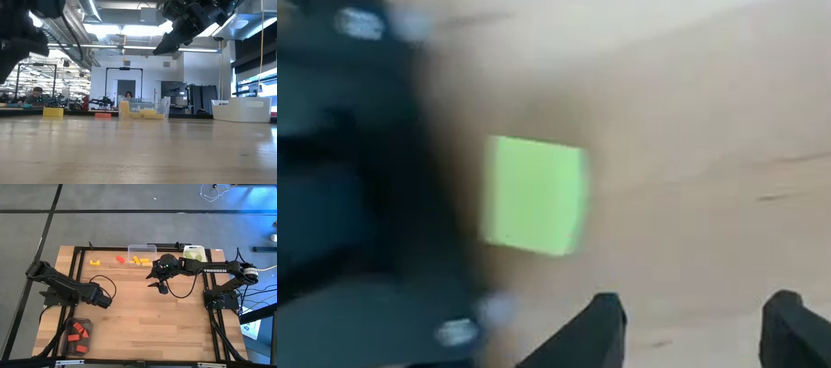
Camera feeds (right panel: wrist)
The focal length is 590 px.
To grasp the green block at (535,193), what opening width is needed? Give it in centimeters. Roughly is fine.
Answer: 4
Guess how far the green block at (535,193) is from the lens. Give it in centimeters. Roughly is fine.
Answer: 19
